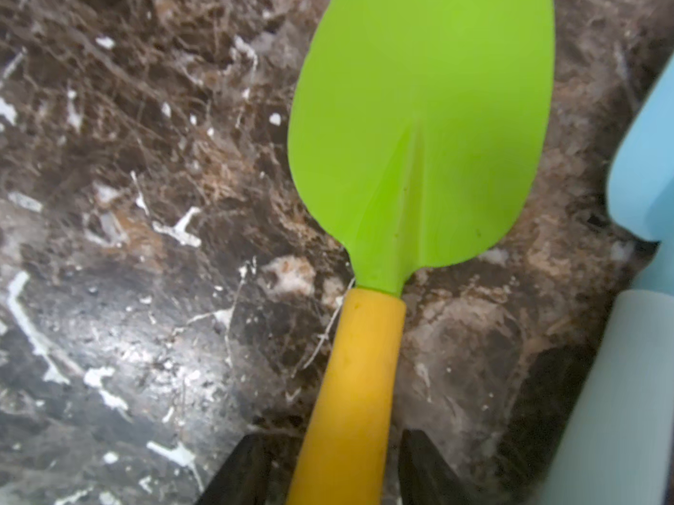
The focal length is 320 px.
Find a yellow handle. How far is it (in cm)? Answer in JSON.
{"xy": [333, 495], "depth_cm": 7.4}
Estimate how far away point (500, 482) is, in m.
0.11
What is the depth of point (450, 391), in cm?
10.3
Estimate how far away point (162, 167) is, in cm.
9.4
